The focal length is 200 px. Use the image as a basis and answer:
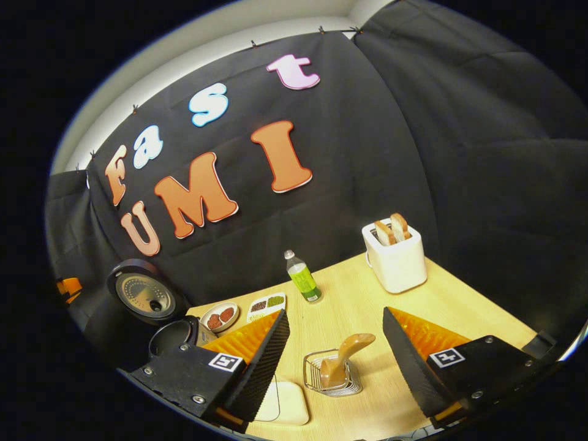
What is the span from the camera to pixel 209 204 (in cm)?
77.7

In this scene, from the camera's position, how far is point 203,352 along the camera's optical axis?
0.235 ft

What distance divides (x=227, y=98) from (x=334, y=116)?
480mm

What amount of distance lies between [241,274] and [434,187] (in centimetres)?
97.4

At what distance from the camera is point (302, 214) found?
0.786 m

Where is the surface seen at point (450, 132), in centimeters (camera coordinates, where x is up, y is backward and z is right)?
(37.4, -46.4, 53.6)

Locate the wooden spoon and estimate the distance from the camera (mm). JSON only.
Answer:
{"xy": [345, 353], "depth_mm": 180}

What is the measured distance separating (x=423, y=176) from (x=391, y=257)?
55.1 cm

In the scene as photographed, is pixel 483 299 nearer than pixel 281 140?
Yes

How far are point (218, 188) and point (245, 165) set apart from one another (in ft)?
0.512

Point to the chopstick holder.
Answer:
[352, 384]

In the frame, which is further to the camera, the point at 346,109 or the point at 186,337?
the point at 346,109

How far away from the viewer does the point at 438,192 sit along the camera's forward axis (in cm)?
65.2

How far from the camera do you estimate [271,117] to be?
68.8 centimetres

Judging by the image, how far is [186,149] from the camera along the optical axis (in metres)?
0.718

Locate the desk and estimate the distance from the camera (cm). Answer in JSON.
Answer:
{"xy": [367, 294], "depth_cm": 50.4}

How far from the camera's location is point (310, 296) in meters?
0.577

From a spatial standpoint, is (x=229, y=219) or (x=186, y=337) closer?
(x=186, y=337)

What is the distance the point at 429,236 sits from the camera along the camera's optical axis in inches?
30.10

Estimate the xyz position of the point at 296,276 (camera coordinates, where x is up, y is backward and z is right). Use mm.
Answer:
(-189, -565, 2)
